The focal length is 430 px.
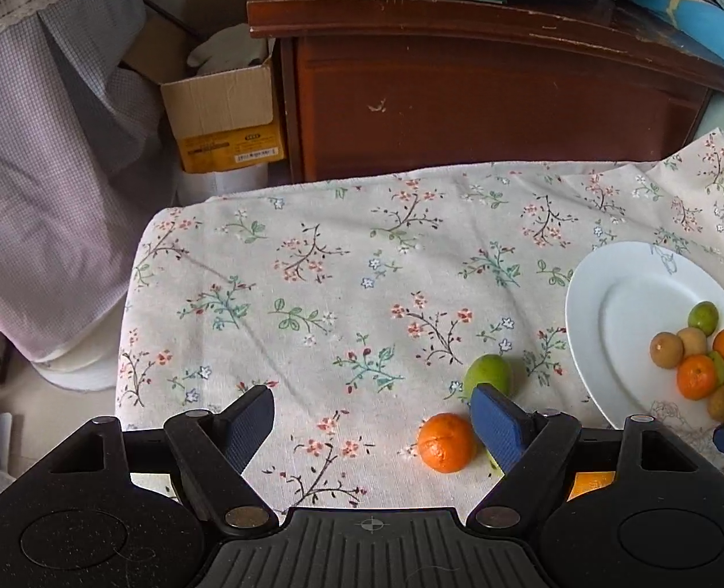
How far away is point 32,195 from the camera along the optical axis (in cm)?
34.7

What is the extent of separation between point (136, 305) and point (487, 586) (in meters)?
0.301

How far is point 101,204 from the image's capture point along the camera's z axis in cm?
39.3

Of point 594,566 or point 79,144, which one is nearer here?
point 594,566

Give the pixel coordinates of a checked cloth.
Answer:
[17,94]

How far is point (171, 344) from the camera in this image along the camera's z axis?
0.265 metres

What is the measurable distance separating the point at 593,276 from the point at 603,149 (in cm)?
18.0

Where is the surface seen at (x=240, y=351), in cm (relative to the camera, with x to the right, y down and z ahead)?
(-7.8, 3.7, 26.7)

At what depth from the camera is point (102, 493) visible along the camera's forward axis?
0.060 m

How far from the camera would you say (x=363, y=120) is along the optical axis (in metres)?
0.333

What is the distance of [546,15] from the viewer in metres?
0.249

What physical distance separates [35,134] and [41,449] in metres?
0.488

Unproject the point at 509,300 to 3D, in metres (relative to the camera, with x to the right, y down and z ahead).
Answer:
(0.105, 0.004, 0.294)

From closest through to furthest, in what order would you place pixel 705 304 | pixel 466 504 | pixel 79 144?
pixel 466 504
pixel 705 304
pixel 79 144

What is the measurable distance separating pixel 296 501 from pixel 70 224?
15.37 inches

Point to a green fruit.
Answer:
(489,373)

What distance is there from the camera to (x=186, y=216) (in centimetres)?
32.8

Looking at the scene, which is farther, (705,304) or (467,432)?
(705,304)

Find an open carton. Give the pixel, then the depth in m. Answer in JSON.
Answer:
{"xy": [223, 105], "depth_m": 0.419}

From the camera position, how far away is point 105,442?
3.09 inches
